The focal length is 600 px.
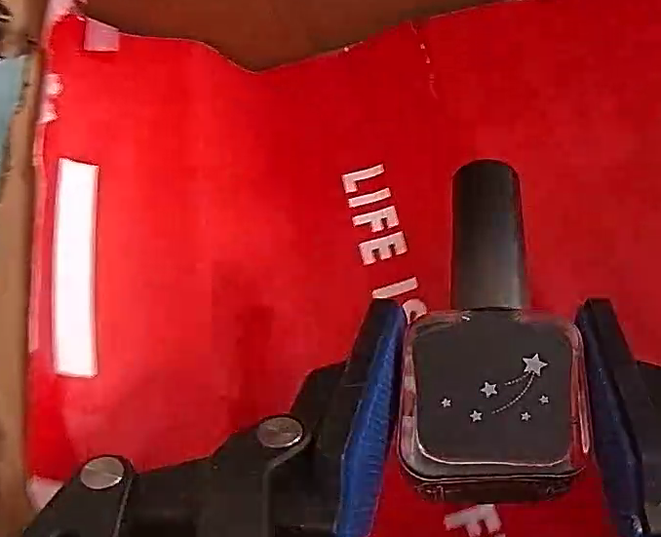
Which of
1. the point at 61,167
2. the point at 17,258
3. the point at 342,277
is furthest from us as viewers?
the point at 342,277

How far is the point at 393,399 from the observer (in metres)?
0.105

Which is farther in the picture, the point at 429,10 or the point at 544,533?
the point at 429,10

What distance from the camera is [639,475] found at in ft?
0.220

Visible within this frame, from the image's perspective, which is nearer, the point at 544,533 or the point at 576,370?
the point at 576,370

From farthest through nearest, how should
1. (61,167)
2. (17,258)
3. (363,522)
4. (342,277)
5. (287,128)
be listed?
1. (287,128)
2. (342,277)
3. (61,167)
4. (17,258)
5. (363,522)

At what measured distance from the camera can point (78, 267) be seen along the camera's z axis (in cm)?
14.6

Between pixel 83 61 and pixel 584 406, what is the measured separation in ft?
0.536

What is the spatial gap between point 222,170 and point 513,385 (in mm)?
113

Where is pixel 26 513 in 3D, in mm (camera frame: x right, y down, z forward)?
(-62, 49, 100)

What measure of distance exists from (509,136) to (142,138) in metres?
0.112

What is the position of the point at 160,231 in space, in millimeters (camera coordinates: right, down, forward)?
(-47, -9, 160)

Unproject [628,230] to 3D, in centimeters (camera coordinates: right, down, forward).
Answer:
(8.3, -0.9, 15.4)

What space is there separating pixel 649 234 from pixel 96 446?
155mm

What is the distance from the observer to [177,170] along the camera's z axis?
17.1 centimetres

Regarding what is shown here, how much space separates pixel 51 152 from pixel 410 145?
10.8cm

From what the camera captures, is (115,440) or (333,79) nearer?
(115,440)

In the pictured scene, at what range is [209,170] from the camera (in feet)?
0.576

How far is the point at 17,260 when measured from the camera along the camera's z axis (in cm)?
12.4

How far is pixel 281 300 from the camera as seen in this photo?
0.553ft

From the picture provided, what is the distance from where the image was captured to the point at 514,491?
0.317 ft

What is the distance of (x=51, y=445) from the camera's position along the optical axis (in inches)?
4.60
